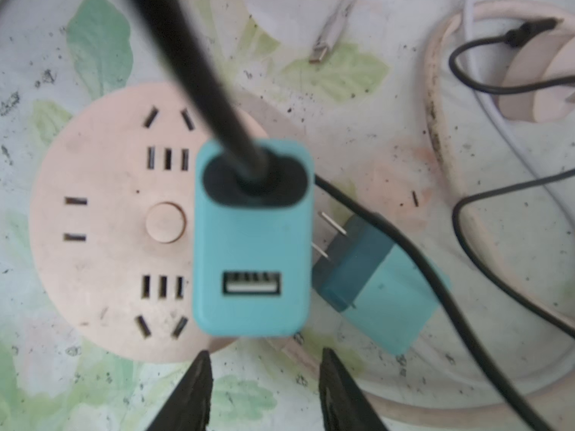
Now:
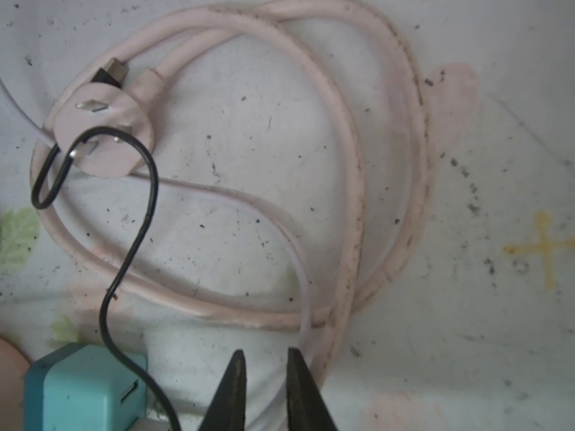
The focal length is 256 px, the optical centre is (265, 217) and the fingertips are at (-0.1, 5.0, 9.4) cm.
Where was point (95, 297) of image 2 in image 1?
[397, 189]
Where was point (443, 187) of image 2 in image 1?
out of view
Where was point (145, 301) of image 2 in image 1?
[441, 226]
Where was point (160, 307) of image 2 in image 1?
[453, 248]
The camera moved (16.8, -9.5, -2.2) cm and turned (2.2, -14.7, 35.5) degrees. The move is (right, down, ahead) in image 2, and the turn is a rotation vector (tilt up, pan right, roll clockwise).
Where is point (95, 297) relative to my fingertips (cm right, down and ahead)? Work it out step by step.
Match in image 1: (397, 189)
Lens distortion: small
Corrected for the turn = (397, 189) rotated by (-2.2, 14.7, -35.5) degrees = (440, 90)
Shift in x = 440 - 95 = 345 px
Pixels from centre = 440 - 265 = 175 px
Depth = (focal length * move right - pixels from centre * move ahead) / shift = (256 * 16.8 - 175 * (-2.2)) / 345 = (4300.8 - (-385)) / 345 = 4685.8 / 345 = 13.6 cm
Right of the camera ≈ -9.0 cm
Down from the camera ≈ 3.9 cm
Offset = (right, down, depth) - fingertips = (-9.0, 3.9, 13.6) - (-0.1, 5.0, 9.4) = (-8.9, -1.1, 4.2) cm
Is that point where the fingertips would close? no
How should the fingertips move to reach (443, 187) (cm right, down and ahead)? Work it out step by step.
Match in image 1: out of view, so can't triangulate
Estimated depth ≈ 10.1 cm
Right of the camera = (x - centre x) * depth / focal length = (443 - 265) * 10.1 / 256 = 7.0 cm
Down from the camera = (y - centre y) * depth / focal length = (187 - 217) * 10.1 / 256 = -1.2 cm
Offset = (right, down, depth) - fingertips = (7.0, -1.2, 10.1) - (-0.1, 5.0, 9.4) = (7.1, -6.2, 0.7) cm
Is that point where the fingertips would close? no
